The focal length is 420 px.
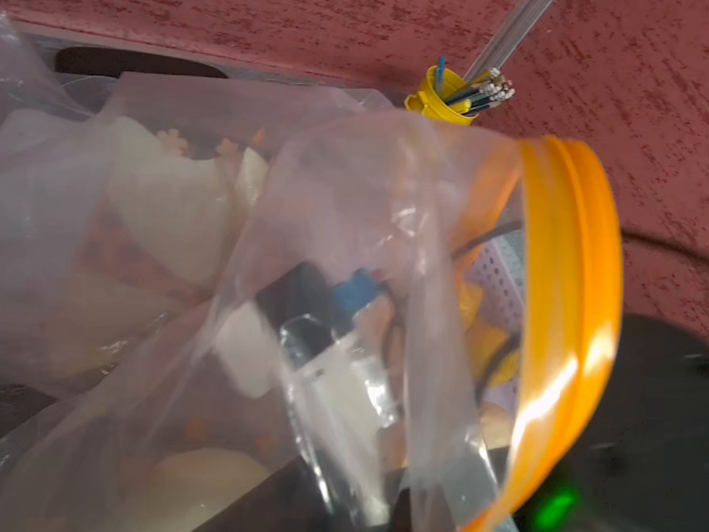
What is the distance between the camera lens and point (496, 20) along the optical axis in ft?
2.37

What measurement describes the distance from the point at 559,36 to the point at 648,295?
441 mm

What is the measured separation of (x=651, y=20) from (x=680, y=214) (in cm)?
27.6

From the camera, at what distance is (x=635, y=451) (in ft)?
0.31

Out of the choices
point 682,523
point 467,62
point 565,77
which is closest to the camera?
point 682,523

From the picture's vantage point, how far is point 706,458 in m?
0.09

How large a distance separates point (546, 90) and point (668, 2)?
0.21 m

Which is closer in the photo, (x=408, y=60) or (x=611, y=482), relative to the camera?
(x=611, y=482)

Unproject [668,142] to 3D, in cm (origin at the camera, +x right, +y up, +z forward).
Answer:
(47.3, 17.4, 56.7)

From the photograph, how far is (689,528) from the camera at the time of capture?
82mm

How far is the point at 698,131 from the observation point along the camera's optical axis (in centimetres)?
53.4

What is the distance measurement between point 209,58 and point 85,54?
6.08 inches

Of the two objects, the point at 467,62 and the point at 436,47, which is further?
the point at 467,62

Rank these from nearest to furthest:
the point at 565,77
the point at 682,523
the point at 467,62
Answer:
1. the point at 682,523
2. the point at 565,77
3. the point at 467,62

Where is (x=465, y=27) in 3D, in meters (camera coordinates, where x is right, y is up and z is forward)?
(0.195, 0.385, 0.709)

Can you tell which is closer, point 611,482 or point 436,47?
point 611,482

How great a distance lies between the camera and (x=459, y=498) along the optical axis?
85mm

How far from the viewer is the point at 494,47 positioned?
2.512 ft

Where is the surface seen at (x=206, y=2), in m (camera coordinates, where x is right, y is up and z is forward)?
(-0.168, 0.289, 0.529)

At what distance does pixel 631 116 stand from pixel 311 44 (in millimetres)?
501

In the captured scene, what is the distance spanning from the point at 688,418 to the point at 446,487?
67 mm

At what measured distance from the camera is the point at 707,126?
52.5cm

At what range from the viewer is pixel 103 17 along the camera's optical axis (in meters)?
0.51
